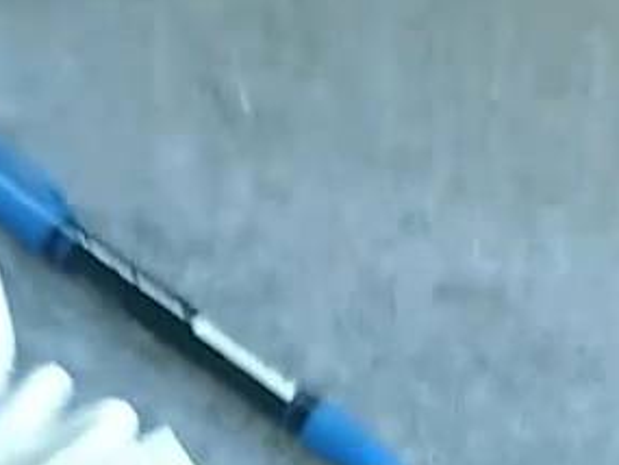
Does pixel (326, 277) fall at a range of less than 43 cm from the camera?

Yes.

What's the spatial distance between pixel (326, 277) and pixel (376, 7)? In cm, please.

Approximately 10.0 cm.

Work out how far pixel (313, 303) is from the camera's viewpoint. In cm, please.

Approximately 25.4 cm.

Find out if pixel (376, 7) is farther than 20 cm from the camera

Yes.

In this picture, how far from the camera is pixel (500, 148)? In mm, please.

Approximately 291 mm.

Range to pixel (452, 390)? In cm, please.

Approximately 24.6 cm.

